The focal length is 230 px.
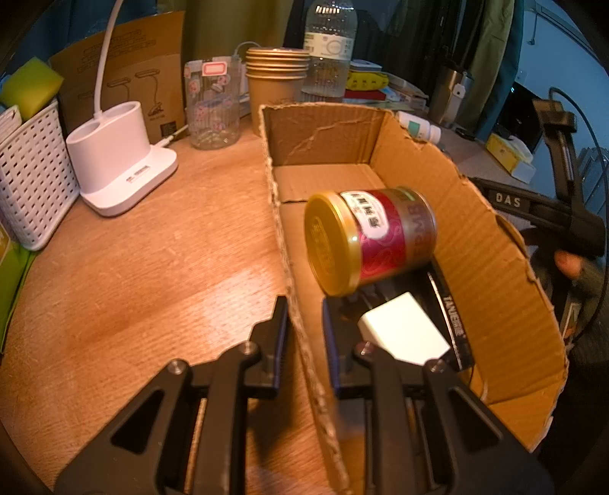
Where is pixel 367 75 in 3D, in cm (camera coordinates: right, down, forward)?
(12.7, -33.2, 35.5)

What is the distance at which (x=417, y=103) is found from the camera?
47.0 cm

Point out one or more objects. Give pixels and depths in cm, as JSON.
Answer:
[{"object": "white block", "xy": [404, 328], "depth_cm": 10.4}, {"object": "gold lid", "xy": [331, 243], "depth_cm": 11.2}, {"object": "black box", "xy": [453, 316], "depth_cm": 11.0}, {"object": "open cardboard box", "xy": [476, 244], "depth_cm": 12.0}]

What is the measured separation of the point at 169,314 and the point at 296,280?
82 millimetres

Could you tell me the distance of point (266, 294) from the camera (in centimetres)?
13.7

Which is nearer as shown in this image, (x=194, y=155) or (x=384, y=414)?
(x=384, y=414)

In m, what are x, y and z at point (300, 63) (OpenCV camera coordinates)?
(-0.002, -0.197, 0.195)

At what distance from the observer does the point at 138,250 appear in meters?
0.141

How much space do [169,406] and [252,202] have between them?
0.160m

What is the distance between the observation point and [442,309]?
0.115 meters

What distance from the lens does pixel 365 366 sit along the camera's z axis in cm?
7.2

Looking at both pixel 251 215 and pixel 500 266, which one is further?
pixel 251 215

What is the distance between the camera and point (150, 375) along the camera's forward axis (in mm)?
93

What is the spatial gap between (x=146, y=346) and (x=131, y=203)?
128 millimetres

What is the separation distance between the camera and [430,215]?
0.379ft

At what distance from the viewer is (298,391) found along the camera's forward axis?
0.342 ft

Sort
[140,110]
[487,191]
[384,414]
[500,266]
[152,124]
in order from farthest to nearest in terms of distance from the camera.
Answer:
1. [152,124]
2. [140,110]
3. [487,191]
4. [500,266]
5. [384,414]

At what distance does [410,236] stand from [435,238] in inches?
0.84
